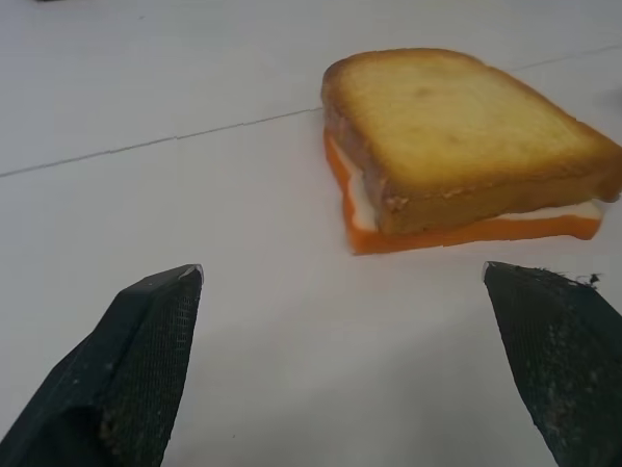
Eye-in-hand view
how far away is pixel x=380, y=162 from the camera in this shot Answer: 16.1 cm
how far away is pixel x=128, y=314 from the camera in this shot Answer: 7.0 cm
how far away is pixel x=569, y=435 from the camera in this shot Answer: 6.9 cm
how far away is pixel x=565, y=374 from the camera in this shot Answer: 7.1 cm
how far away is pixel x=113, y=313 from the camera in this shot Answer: 7.1 cm
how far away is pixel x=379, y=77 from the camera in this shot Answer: 21.6 cm
